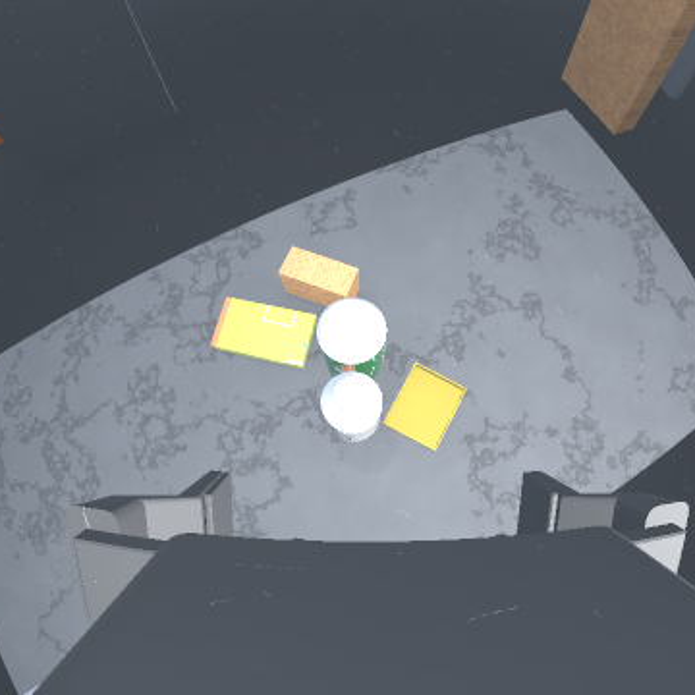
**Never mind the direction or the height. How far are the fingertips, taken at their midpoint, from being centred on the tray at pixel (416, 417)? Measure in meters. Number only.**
0.125

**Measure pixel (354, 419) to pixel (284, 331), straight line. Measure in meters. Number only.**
0.185

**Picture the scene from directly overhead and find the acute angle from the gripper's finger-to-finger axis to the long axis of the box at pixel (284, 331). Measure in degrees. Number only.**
13

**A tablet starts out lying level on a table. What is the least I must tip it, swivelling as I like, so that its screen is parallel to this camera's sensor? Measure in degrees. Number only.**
17

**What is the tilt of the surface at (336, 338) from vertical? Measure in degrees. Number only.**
90

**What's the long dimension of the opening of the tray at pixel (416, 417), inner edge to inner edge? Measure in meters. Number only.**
0.083

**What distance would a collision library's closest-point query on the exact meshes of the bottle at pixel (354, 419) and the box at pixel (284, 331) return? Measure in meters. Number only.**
0.056

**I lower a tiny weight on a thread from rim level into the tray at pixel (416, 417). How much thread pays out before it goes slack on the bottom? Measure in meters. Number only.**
0.010

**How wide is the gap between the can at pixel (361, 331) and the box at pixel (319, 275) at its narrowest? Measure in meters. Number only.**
0.022

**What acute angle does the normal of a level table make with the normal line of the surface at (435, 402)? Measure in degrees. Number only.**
0

